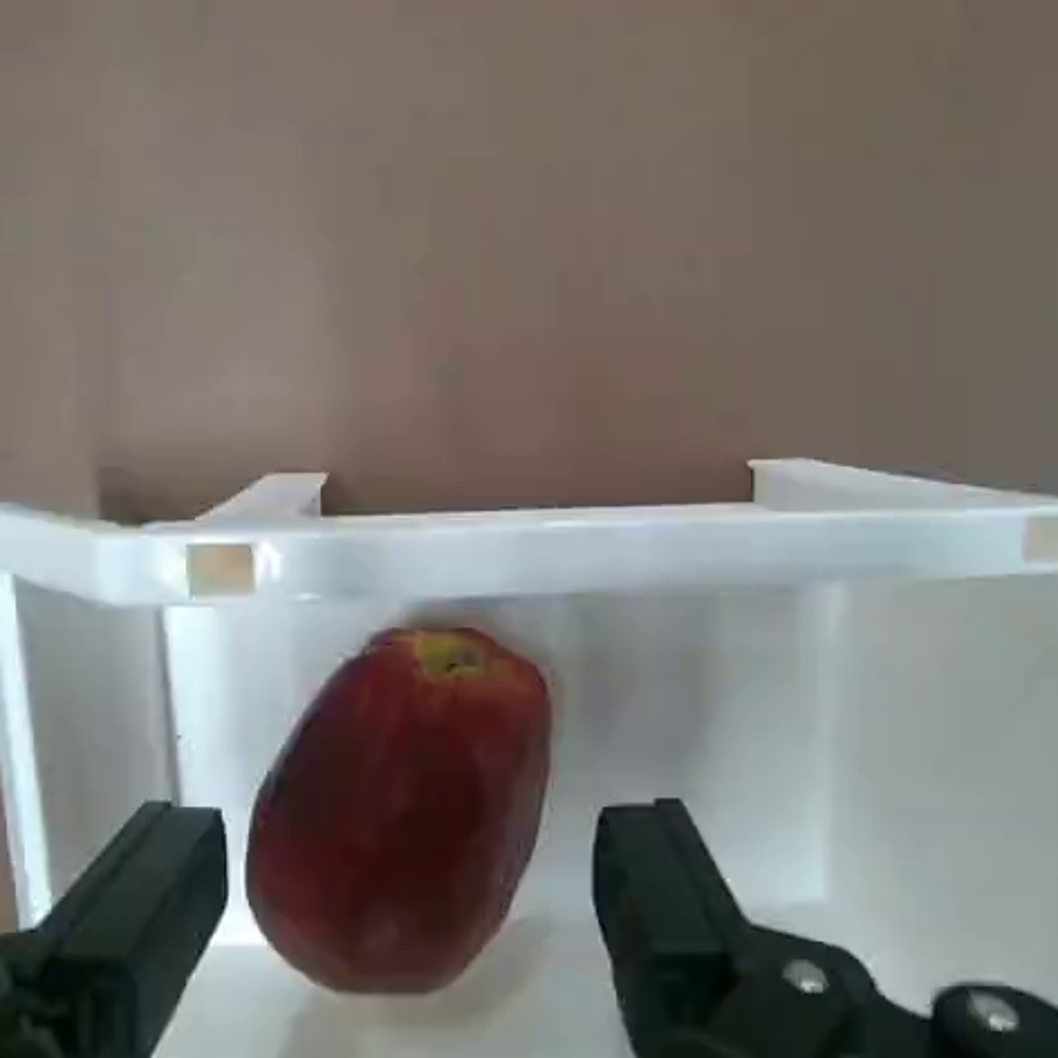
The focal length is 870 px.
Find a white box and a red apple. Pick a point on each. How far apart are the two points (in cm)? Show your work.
White box: at (913, 738), depth ≈ 22.6 cm
Red apple: at (400, 808), depth ≈ 18.5 cm
Gap across the image ≈ 13.1 cm
Depth gap = 22.6 − 18.5 = 4.1 cm
Total distance = √(gap across the image² + depth gap²) = √(13.1² + 4.1²) = 13.7 cm
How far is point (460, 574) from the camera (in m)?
0.134
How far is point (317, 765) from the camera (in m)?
0.191
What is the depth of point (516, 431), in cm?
24.1
